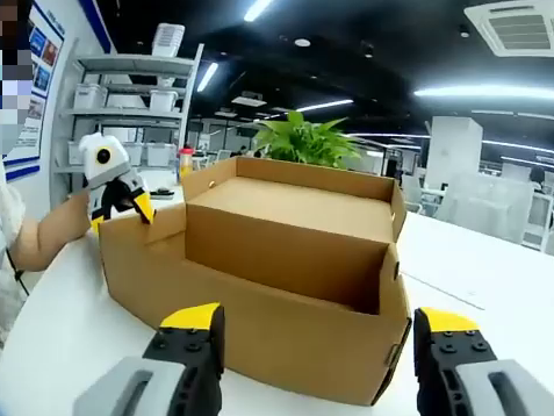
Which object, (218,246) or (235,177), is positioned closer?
(218,246)

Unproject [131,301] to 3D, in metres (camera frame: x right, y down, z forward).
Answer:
(-0.157, 0.098, 0.212)

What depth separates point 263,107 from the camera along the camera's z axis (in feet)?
17.306

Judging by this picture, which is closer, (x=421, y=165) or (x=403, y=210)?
(x=403, y=210)

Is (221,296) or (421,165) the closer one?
(221,296)

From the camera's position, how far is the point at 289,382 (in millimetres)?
154

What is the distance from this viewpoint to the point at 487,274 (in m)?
0.352

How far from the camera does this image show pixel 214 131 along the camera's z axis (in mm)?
5293

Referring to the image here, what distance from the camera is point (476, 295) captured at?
0.282 meters

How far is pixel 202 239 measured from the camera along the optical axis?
343 mm

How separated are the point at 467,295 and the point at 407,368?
0.717 ft

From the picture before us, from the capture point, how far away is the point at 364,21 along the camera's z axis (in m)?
2.093

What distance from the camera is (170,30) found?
1948 millimetres

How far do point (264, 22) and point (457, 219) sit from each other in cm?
315.4

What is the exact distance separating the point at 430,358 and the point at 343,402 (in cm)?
12.8

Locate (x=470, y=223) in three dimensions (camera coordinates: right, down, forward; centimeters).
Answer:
(87.0, 8.1, 85.2)

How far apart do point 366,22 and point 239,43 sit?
197.2cm

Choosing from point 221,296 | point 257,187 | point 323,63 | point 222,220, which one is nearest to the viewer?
point 221,296

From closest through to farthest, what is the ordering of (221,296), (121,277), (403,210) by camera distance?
(221,296), (121,277), (403,210)

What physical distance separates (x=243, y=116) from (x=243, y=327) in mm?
5620

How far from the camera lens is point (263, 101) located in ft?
16.564

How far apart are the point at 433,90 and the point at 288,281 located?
433.0 cm

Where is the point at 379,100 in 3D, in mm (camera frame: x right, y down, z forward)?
(2033, -2201, 4322)
